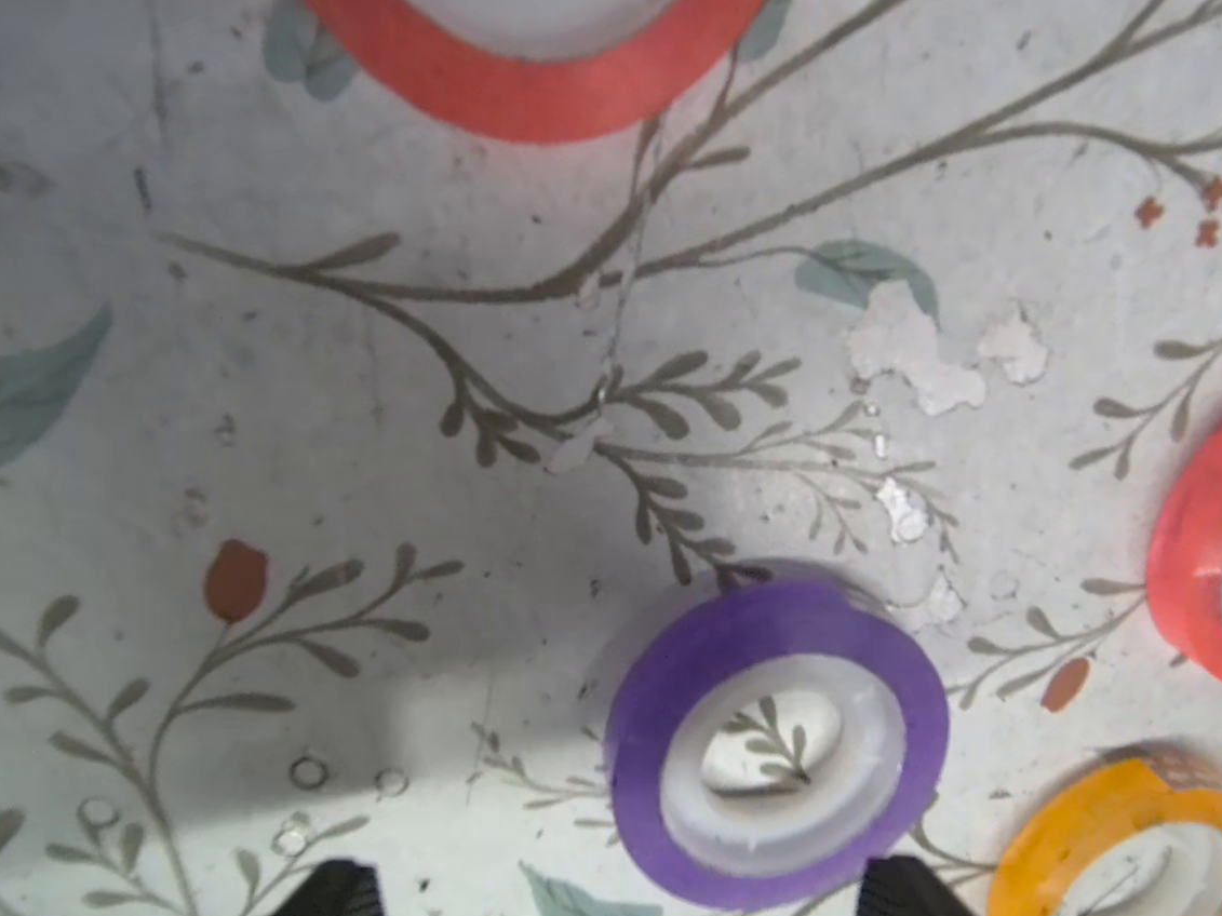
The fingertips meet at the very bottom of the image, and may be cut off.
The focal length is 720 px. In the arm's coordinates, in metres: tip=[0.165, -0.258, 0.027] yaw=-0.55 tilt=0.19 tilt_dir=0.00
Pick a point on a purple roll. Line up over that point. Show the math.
Purple roll: at (777, 741)
Going straight down, the gripper lands at: (620, 788)
Error right in the picture ≈ 0.026 m
Error up in the picture ≈ 0.003 m
Picture right, in the arm's axes = (cos(yaw), sin(yaw)) = (cos(-0.55), sin(-0.55)) = (0.853, -0.523)
Picture up, in the arm's axes = (-sin(yaw), cos(yaw)) = (0.523, 0.853)
Move = error right * picture right + error up * picture up = 0.026 * (0.853, -0.523) + 0.003 * (0.523, 0.853) = (0.024, -0.011) m
New position = tip + move = (0.165, -0.258) + (0.024, -0.011) = (0.189, -0.269) m
Length of the move = sqrt(0.024^2 + (-0.011)^2) = 0.026 m
Lined up before moving (within 0.02 m)? 0.026 >= 0.02, so no
